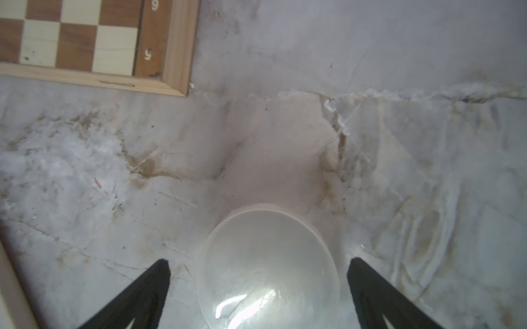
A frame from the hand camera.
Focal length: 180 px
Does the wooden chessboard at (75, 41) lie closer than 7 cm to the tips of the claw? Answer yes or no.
no
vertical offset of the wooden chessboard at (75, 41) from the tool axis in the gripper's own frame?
9.9 cm up
